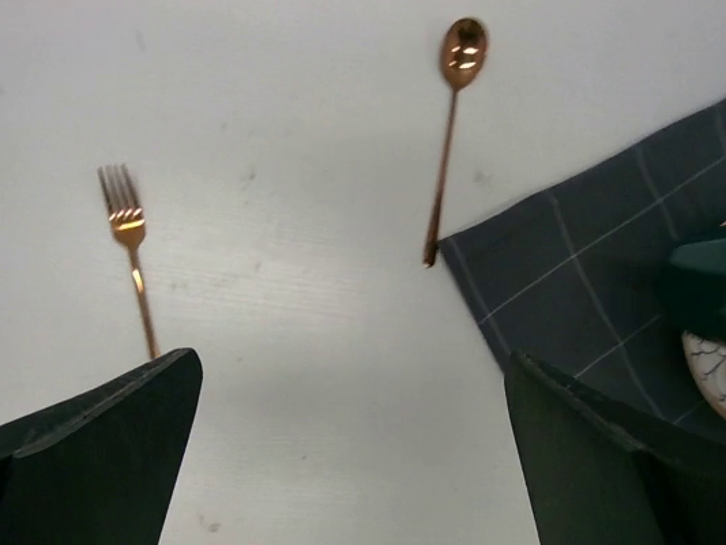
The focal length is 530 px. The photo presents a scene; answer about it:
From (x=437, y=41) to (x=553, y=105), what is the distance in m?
0.118

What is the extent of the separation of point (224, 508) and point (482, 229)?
0.305m

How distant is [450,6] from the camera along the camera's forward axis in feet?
1.543

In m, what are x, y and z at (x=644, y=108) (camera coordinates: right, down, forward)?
(0.263, -0.153, 0.495)

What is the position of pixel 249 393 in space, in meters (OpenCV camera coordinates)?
(-0.088, 0.094, 0.413)

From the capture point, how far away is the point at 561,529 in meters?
0.105

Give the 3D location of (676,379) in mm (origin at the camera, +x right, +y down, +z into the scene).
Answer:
(285, 97, 471)

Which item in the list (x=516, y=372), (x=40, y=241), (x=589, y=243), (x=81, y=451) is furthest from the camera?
(x=589, y=243)

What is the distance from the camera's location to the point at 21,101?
1.321ft

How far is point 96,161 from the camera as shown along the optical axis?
0.408 metres

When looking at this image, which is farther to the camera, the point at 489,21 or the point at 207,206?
the point at 489,21

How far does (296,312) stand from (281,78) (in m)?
0.189

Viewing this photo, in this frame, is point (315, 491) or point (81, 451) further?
point (315, 491)

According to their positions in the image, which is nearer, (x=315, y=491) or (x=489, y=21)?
(x=315, y=491)

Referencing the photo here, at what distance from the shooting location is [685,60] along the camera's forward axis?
1.666 feet

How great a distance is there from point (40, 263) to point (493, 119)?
381 millimetres

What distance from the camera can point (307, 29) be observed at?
44.6cm

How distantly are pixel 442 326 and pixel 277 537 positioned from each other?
214mm

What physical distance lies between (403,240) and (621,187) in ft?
0.679

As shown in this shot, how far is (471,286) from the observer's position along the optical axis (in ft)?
1.465

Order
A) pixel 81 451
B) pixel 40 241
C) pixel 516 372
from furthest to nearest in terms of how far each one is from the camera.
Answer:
pixel 40 241
pixel 516 372
pixel 81 451

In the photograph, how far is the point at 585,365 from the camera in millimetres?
459

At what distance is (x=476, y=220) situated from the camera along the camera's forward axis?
45.7 cm
